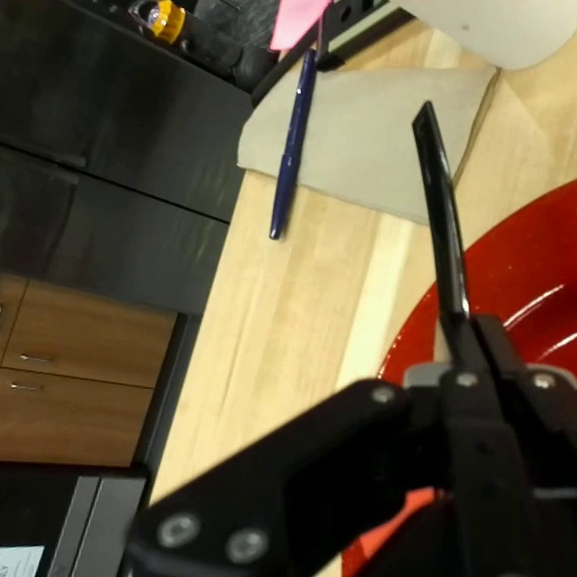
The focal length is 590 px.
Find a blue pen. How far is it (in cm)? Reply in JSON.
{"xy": [308, 74], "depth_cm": 41.3}
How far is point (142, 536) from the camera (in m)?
0.079
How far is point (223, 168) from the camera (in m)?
2.451
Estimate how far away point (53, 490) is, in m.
2.224
